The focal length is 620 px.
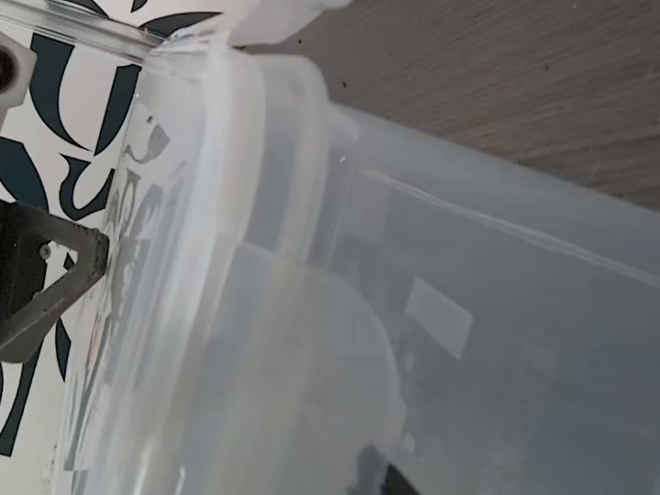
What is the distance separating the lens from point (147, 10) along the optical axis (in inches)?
25.55

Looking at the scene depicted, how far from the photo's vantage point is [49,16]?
0.66m

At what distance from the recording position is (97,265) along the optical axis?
23.1cm

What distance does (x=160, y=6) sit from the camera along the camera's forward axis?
0.63m

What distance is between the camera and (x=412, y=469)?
0.16 m

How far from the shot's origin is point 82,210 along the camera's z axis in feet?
2.34

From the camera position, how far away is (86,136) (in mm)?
711

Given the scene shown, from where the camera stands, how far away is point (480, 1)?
24.2 cm
